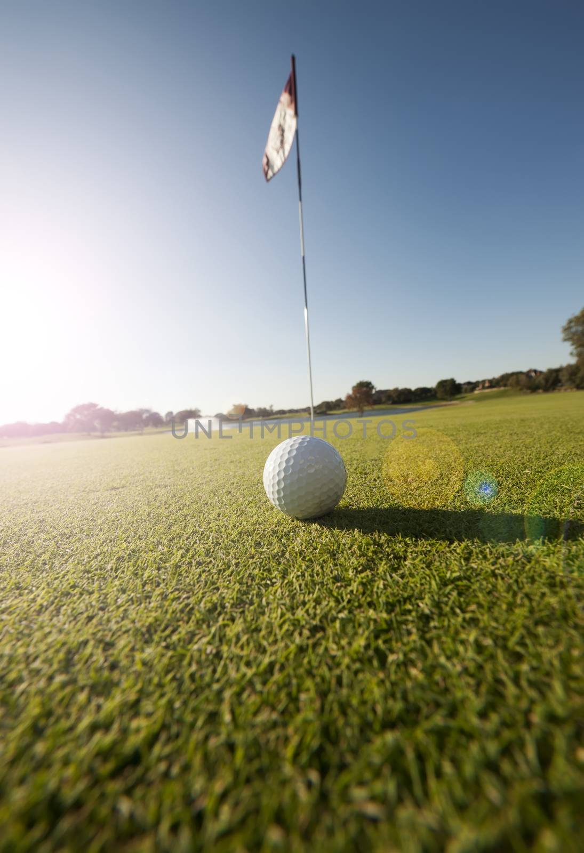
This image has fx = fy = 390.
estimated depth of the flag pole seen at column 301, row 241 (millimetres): 1943
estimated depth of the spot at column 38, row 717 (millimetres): 745
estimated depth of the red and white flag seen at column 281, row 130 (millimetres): 2295
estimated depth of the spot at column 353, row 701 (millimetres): 738
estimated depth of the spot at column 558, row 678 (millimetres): 742
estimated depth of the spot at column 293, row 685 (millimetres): 766
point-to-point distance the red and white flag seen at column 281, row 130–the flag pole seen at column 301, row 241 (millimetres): 907
